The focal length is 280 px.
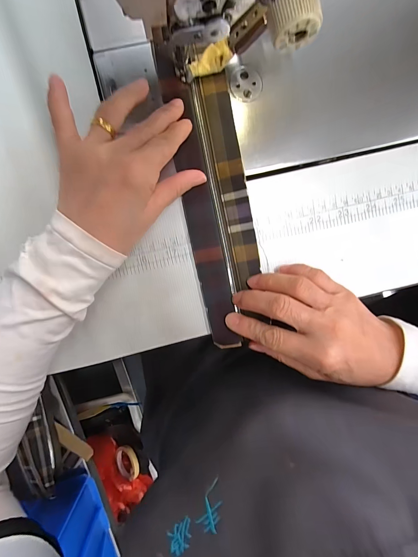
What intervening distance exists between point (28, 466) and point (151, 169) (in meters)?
0.519

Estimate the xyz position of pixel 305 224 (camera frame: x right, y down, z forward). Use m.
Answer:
(0.083, -0.046, 0.245)

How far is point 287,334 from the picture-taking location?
0.212 metres

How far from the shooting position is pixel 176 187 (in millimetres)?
212

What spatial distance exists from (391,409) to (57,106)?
0.976 ft

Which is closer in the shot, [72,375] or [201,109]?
[201,109]

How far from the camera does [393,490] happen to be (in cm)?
15.9

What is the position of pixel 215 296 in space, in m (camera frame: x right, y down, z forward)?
(0.005, 0.015, 0.242)

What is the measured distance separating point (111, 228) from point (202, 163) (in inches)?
3.87

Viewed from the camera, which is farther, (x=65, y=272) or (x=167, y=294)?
(x=167, y=294)

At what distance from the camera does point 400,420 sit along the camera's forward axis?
0.181m

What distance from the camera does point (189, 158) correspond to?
0.747 ft

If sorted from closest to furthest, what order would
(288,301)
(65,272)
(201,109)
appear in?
(65,272) → (288,301) → (201,109)

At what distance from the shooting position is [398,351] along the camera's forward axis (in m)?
0.213

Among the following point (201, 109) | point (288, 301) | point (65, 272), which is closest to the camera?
point (65, 272)

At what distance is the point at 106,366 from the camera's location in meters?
1.071

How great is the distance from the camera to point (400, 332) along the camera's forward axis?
0.217m

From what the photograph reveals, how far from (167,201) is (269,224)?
0.089m

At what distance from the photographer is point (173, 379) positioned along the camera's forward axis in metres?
0.400

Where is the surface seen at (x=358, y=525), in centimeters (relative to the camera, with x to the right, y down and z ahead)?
(8.0, 13.2, 15.2)

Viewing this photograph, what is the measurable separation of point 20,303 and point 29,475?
1.421 ft

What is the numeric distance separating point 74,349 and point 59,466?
0.378 metres

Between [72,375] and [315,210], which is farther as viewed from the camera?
[72,375]
